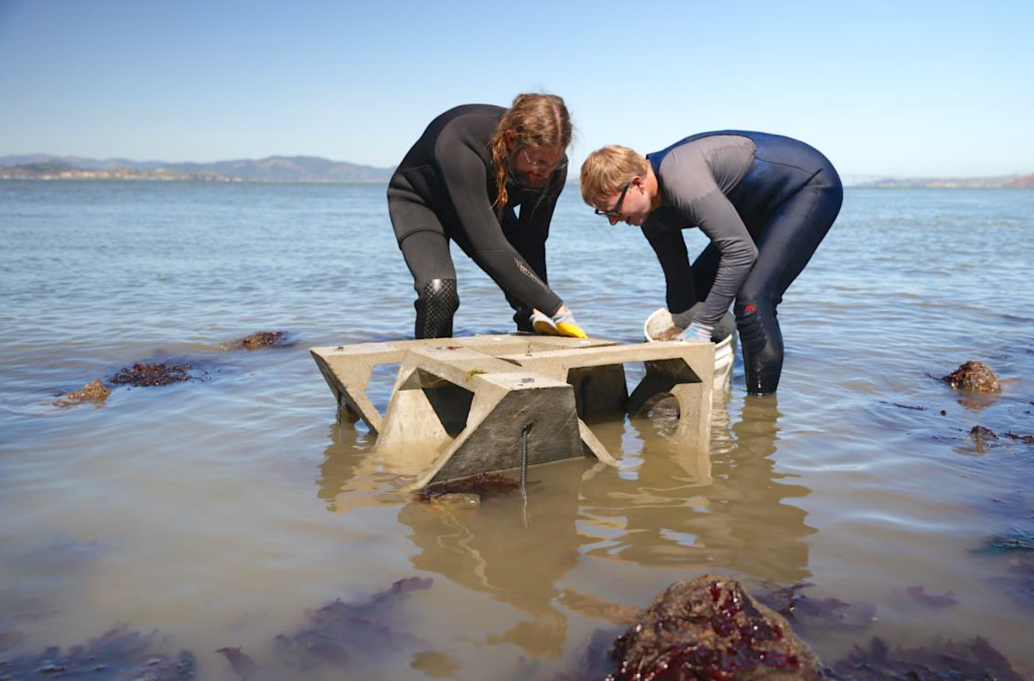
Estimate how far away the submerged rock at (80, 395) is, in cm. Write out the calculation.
Edge pixels: (54, 405), (103, 381)
Actual size: about 34.9 cm
Size in pixels = sqrt((103 - 54)^2 + (405 - 381)^2) = 55 px
Focal length: about 810 px
Distance = focal length * actual size / size in pixels = 810 * 34.9 / 55 = 514.0 cm
